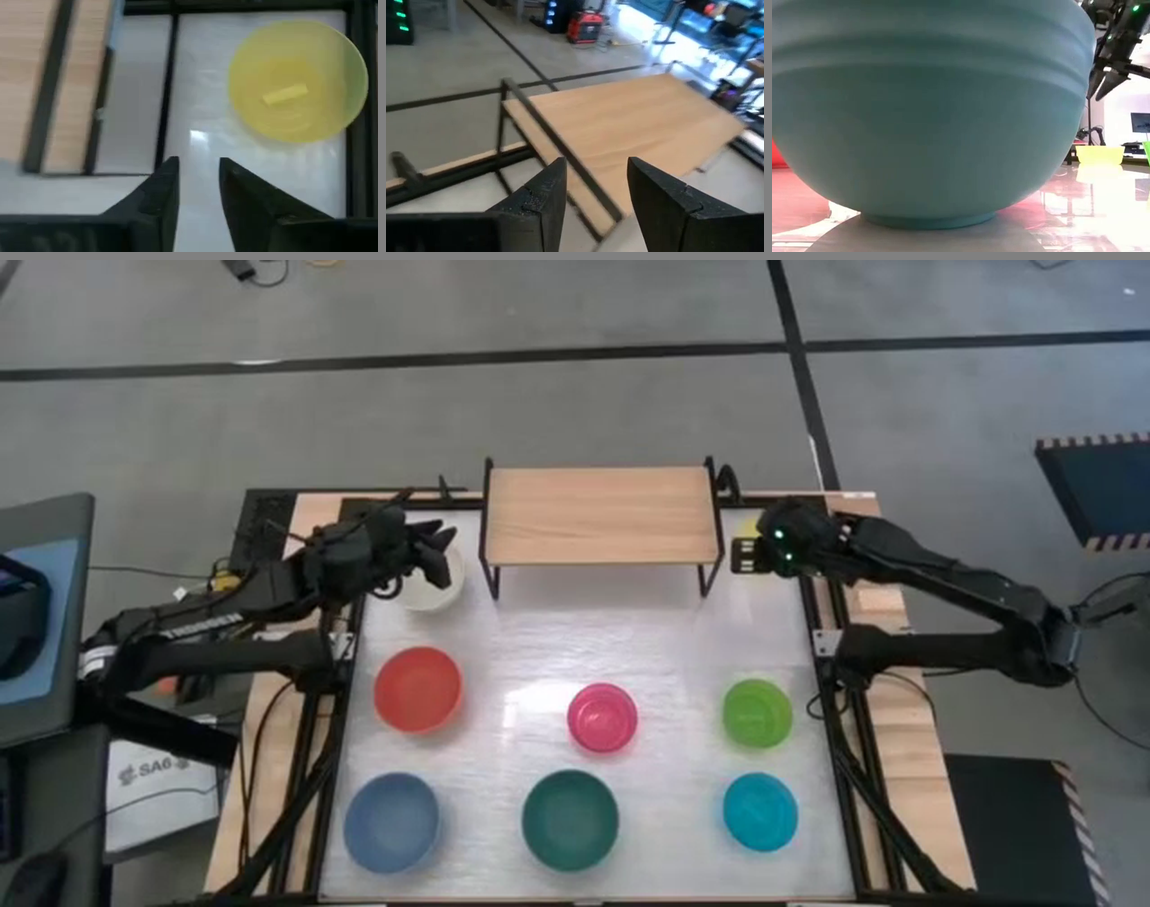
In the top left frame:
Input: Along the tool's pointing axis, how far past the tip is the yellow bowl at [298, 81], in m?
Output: 0.172 m
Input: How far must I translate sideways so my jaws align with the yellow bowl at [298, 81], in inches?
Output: 5.0 in to the right
